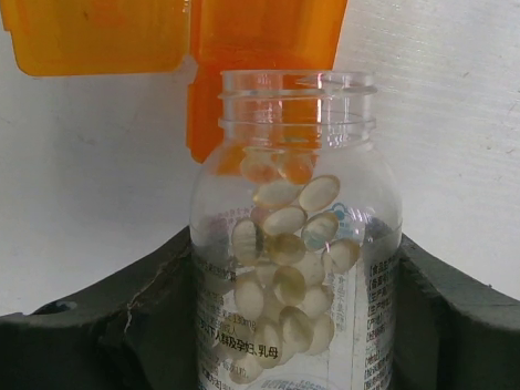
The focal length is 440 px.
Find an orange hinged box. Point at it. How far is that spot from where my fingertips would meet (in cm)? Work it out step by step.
Where the fingertips would meet: at (296, 225), depth ~ 14.9 cm
Orange hinged box: at (264, 13), depth ~ 11.3 cm
Ahead = object depth - fingertip depth = 11.3 - 14.9 = -3.6 cm
Right of the fingertips ~ -0.8 cm
Down from the fingertips ~ -5.9 cm
Total distance = sqrt(ahead**2 + right**2 + down**2) = sqrt((-3.6)**2 + (-0.8)**2 + (-5.9)**2) = 7.0 cm
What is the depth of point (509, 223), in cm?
19.4
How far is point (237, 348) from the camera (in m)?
0.094
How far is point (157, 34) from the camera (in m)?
0.108
